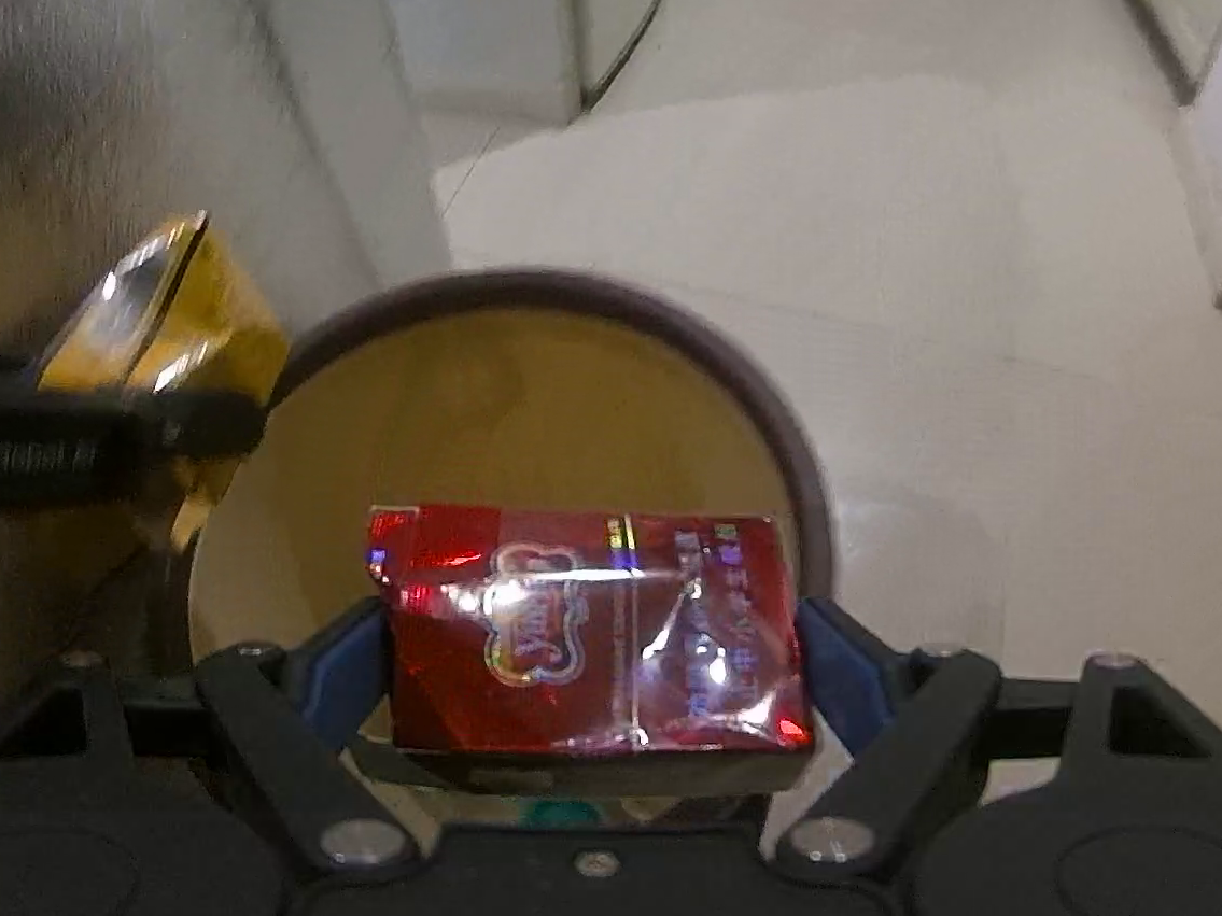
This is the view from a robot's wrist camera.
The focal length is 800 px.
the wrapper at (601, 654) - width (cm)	7
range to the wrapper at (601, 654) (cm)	12
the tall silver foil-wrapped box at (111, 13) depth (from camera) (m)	0.27
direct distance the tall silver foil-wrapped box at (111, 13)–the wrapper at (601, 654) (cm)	33
